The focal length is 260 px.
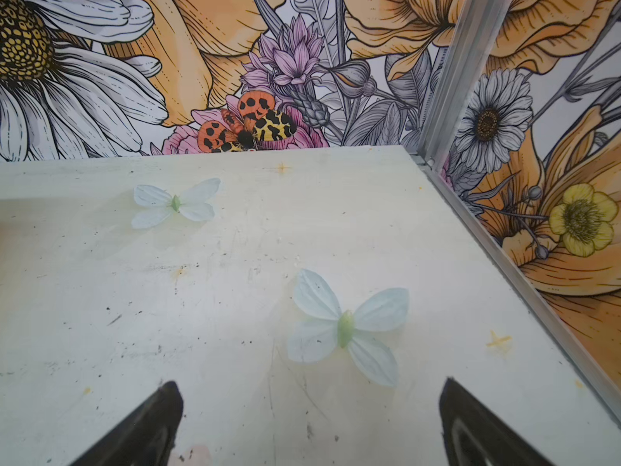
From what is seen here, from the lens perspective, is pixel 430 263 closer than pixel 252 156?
Yes

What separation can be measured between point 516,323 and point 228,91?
0.422 meters

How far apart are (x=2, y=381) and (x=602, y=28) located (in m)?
0.548

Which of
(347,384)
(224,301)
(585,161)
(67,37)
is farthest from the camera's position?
(67,37)

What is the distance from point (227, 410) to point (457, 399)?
0.492 feet

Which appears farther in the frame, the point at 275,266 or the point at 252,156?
the point at 252,156

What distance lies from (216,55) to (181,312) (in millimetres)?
308

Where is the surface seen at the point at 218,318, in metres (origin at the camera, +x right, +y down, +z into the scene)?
(-0.077, 0.067, 0.216)

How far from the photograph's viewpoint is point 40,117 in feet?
1.193

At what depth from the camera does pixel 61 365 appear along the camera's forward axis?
0.186 metres

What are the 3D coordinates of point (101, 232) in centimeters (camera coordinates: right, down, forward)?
(-22.4, 0.0, 28.0)

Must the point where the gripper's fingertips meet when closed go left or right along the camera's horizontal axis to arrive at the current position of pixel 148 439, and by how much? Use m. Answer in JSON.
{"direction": "left", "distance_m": 0.046}

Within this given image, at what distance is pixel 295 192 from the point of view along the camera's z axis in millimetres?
341

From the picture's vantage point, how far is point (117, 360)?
190 millimetres

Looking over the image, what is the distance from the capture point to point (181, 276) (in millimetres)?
244

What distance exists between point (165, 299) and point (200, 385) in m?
0.081

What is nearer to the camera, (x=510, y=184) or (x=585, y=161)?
(x=585, y=161)

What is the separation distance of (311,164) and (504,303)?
0.280 m

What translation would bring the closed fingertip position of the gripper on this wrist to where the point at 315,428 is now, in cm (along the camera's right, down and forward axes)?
(0.4, 6.4, 7.2)

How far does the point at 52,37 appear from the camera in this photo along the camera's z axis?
0.313 m

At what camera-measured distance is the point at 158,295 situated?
0.750 feet

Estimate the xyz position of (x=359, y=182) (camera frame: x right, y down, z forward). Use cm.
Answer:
(6.7, -6.3, 36.0)

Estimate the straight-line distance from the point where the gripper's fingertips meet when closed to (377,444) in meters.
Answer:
0.107

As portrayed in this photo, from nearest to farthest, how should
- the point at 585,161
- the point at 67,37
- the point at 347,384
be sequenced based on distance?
the point at 347,384, the point at 585,161, the point at 67,37

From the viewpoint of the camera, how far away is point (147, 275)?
243mm

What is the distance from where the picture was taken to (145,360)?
7.48 inches

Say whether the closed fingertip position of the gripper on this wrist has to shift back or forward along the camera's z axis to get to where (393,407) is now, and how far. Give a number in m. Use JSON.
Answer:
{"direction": "forward", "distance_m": 0.082}
